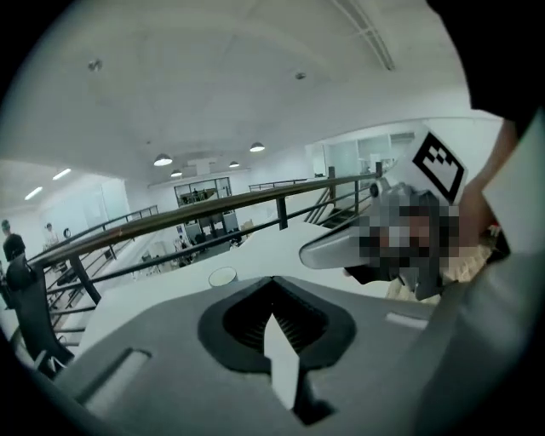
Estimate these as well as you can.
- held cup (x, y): held cup not found
